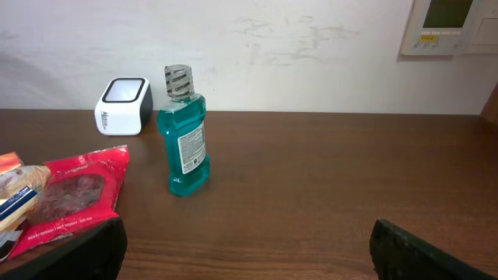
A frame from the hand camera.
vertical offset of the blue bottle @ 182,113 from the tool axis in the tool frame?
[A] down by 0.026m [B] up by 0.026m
A
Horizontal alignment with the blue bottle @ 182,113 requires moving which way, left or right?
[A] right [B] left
B
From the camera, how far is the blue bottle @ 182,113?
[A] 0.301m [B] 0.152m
A
